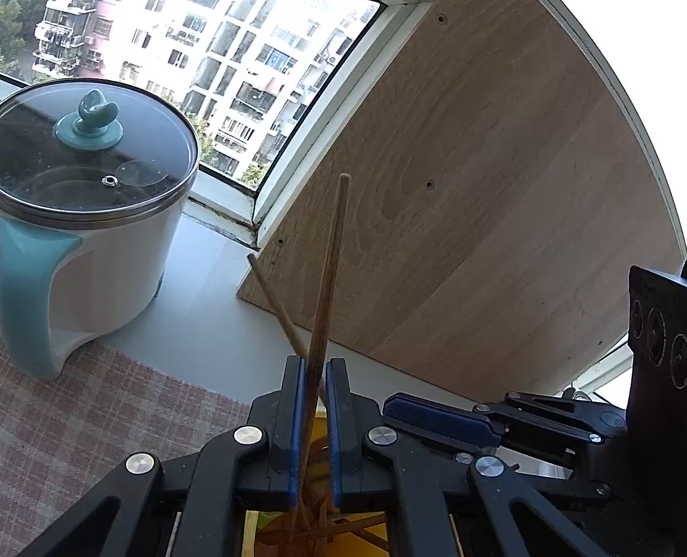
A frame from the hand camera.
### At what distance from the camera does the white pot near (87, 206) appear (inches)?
5.5 in

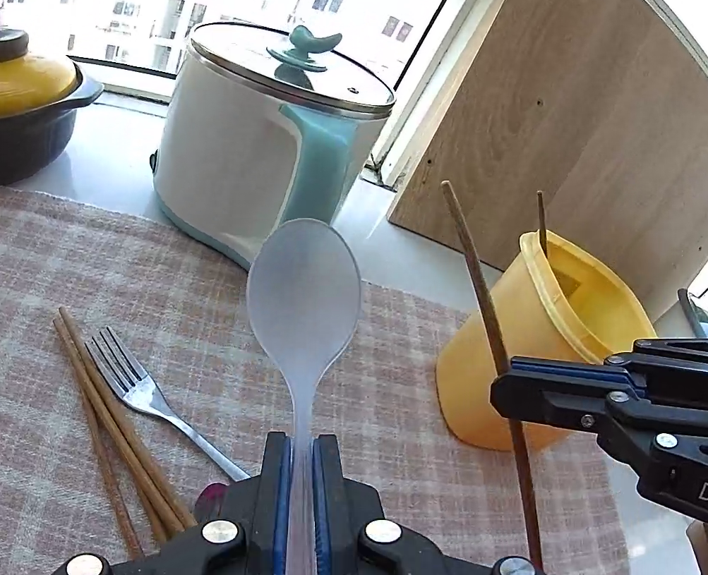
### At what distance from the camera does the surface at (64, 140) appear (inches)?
12.4 in

